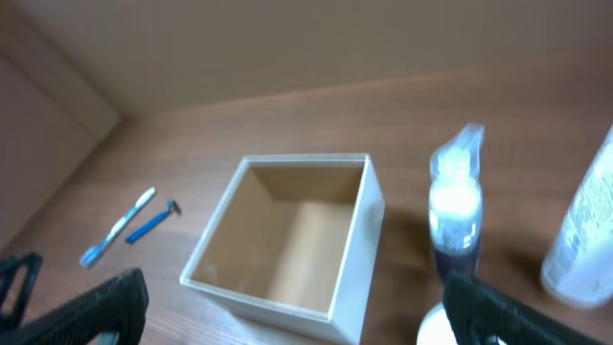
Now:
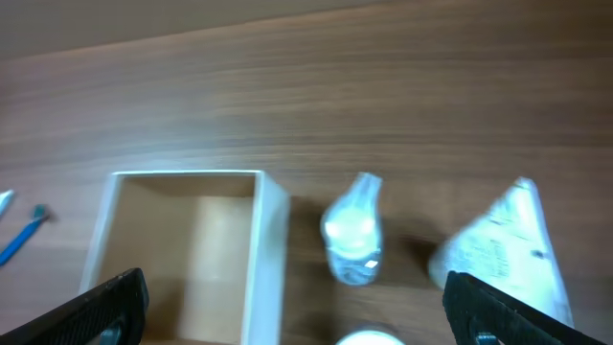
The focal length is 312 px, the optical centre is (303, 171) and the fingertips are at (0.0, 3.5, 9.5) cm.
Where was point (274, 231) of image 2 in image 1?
[371, 224]
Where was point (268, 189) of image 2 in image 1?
[372, 177]
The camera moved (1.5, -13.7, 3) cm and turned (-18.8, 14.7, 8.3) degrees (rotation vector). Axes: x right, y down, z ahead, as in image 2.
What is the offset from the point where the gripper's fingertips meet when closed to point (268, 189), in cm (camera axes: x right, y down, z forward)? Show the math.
In image 1: (372, 177)
Lens distortion: small
Without the rotation = (372, 177) rotated by (18.8, -14.7, -8.3) degrees = (284, 68)
Parallax in y = 68 - 189 = -121 px
Pixels from centre = 68 - 171 = -103 px
Depth = (focal length · move down - pixels from centre · move ahead) / parallax = (312 · (-13.7) - (-103) · 3) / (-121) = (-4274.4 - (-309)) / (-121) = -3965.4 / (-121) = 32.8 cm
Right of the camera = (x - centre x) · depth / focal length = (268 - 303) · 32.8 / 312 = -3.7 cm
Down from the camera = (y - centre y) · depth / focal length = (189 - 171) · 32.8 / 312 = 1.9 cm
From the fingertips = (right, down, depth) - fingertips = (-3.7, 1.9, 32.8) - (0.0, 3.5, 9.5) = (-3.7, -1.6, 23.3) cm
Between the fingers? no
